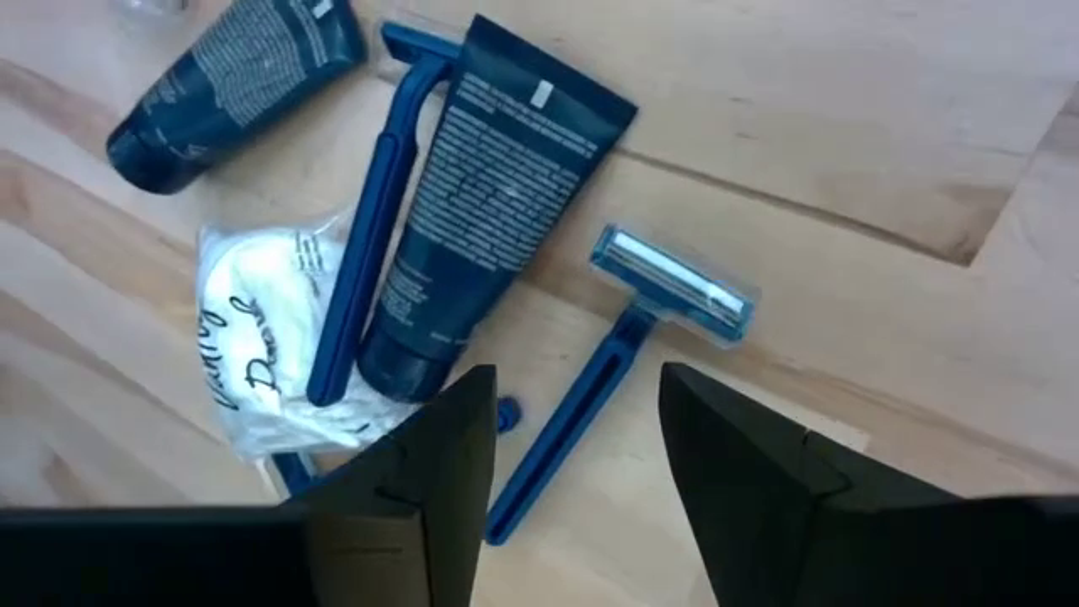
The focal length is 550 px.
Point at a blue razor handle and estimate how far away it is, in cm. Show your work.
Location: (422, 49)
Edge pixels: (318, 341), (423, 33)
Span in the image = √((423 - 318)² + (341 - 33)²) = 325 px
Actual span ≈ 9.4 cm
Depth = focal length · actual span / span in the image = 550 · 9.4 / 325 = 15.9 cm
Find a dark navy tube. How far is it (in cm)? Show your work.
Location: (533, 123)
Edge pixels: (371, 384), (557, 62)
Span in the image = √((557 - 371)² + (384 - 62)²) = 372 px
Actual span ≈ 10.1 cm
Depth = focal length · actual span / span in the image = 550 · 10.1 / 372 = 14.9 cm
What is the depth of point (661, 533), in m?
0.160
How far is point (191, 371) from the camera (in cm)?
25.0
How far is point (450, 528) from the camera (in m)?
0.071
